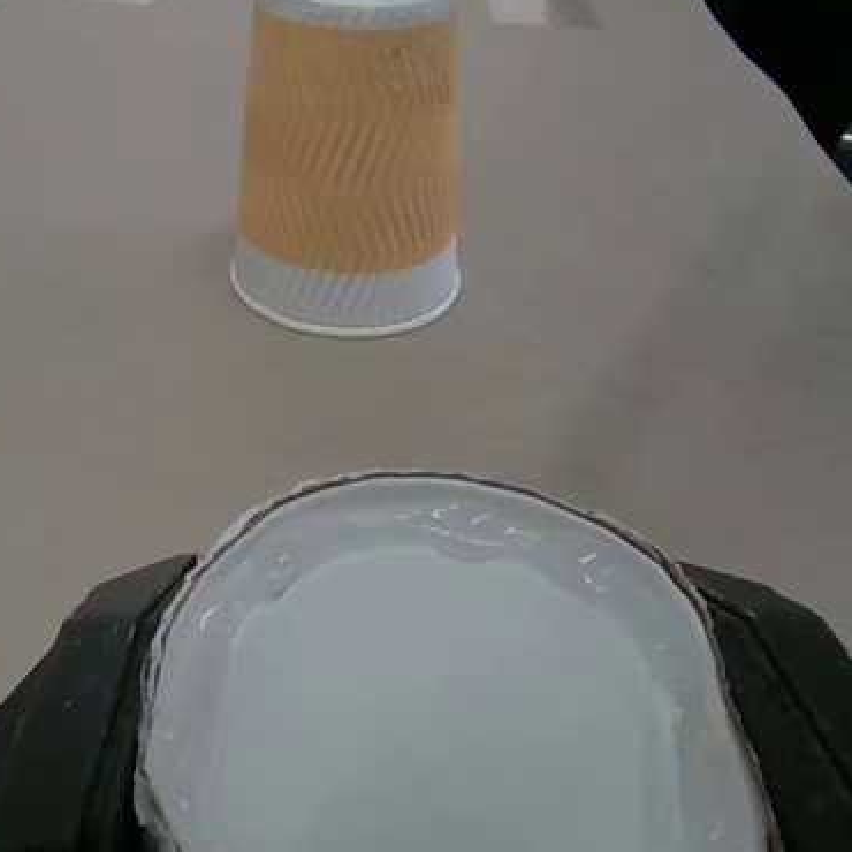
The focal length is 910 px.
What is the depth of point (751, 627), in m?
0.074
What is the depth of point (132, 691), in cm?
7.0
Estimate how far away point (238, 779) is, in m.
0.065
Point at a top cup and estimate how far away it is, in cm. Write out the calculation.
Position in the image: (346, 245)
Edge pixels: (245, 155), (457, 155)
Span in the image = 457 − 245 = 212 px
True span ≈ 5.6 cm
Distance = focal length × true span ÷ span in the image = 910 × 5.6 ÷ 212 = 24.0 cm
